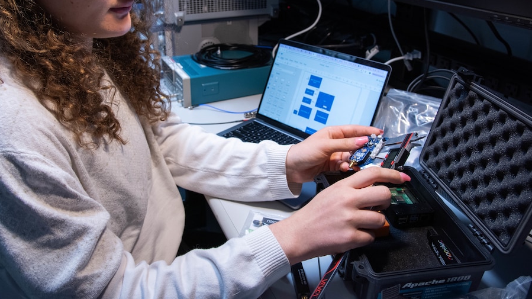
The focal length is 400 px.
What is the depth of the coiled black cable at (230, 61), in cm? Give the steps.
Edges: (191, 56), (271, 56)
Physical span ≈ 30.0 cm
Apparent span = 271 - 191 = 80 px
Depth = focal length * physical span / apparent span = 400 * 30.0 / 80 = 150.0 cm
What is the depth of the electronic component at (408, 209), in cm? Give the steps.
Edges: (383, 211), (433, 211)
Physical span ≈ 9.1 cm
Apparent span = 433 - 383 = 50 px
Depth = focal length * physical span / apparent span = 400 * 9.1 / 50 = 72.8 cm
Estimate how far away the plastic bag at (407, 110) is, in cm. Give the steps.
Edges: (378, 110), (433, 122)
Physical span ≈ 15.6 cm
Apparent span = sqrt((433 - 378)^2 + (122 - 110)^2) = 56 px
Depth = focal length * physical span / apparent span = 400 * 15.6 / 56 = 111.4 cm
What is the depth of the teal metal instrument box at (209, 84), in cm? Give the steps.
Edges: (164, 75), (270, 68)
Physical span ≈ 38.0 cm
Apparent span = sqrt((270 - 164)^2 + (75 - 68)^2) = 106 px
Depth = focal length * physical span / apparent span = 400 * 38.0 / 106 = 143.4 cm
